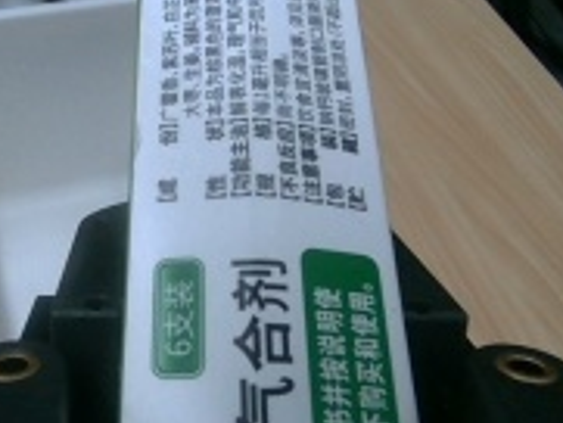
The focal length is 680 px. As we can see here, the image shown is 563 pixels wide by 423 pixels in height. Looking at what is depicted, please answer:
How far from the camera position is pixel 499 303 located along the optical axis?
0.417 metres

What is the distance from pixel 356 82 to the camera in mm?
91

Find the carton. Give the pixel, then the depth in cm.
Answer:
(256,247), 7.5 cm

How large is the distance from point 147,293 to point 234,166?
0.73 inches

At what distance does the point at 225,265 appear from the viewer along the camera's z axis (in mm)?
74

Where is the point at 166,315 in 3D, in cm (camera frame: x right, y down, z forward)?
(-1.2, 1.1, 7.1)

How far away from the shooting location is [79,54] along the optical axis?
0.314 m

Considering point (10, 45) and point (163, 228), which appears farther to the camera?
point (10, 45)

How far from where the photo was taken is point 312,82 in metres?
0.088

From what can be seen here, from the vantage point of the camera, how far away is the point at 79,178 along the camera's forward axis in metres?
0.375

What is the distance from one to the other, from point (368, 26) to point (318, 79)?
50.3cm

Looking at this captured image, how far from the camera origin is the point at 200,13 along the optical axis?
0.091 metres

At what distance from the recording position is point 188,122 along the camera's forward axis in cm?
8.3

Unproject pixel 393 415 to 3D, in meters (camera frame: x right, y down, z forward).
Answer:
(0.011, 0.021, 0.071)

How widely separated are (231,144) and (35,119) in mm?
279

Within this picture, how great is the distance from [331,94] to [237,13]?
1.7 cm

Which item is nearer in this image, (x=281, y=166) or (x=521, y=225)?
(x=281, y=166)

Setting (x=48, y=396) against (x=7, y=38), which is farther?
(x=7, y=38)
